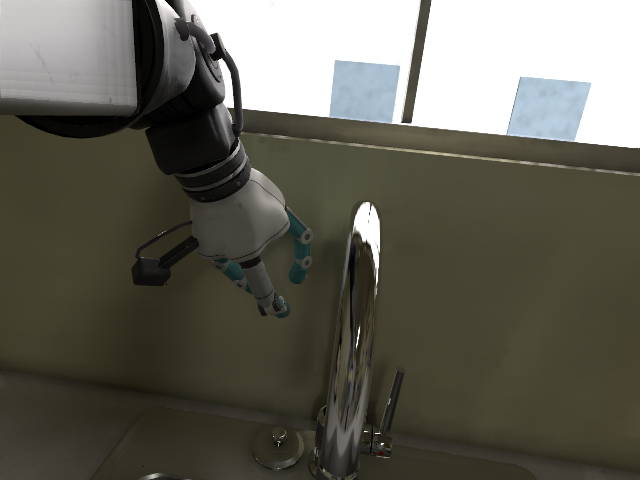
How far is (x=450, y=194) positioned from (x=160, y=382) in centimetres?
48.2

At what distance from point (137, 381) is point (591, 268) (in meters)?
0.624

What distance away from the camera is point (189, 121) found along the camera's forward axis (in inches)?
10.17

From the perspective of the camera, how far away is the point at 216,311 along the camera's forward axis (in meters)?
0.502

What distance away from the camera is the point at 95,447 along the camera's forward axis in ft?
1.525

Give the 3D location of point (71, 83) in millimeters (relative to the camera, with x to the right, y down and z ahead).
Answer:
(-77, -49, 116)

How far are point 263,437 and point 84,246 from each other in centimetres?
34.7

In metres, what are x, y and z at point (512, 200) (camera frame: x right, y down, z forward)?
(0.216, -0.044, 0.417)

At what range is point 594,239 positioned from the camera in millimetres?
420

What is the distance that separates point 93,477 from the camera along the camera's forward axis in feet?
1.391

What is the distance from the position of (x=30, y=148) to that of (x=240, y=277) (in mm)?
315

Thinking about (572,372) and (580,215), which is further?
(572,372)

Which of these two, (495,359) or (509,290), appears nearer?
(509,290)

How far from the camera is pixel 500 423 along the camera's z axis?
0.506 m

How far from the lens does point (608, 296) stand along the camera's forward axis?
437mm

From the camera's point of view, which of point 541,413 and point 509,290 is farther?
point 541,413

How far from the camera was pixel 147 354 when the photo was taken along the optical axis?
0.537 meters

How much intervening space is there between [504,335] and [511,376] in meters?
0.062

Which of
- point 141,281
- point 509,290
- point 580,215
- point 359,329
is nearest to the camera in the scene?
point 359,329

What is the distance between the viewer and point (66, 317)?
1.747ft

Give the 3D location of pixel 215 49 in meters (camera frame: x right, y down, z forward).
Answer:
(-0.067, -0.122, 0.237)

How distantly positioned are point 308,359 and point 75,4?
0.464m

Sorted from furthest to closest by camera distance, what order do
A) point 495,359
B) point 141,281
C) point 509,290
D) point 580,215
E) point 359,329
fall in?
point 495,359
point 509,290
point 580,215
point 141,281
point 359,329
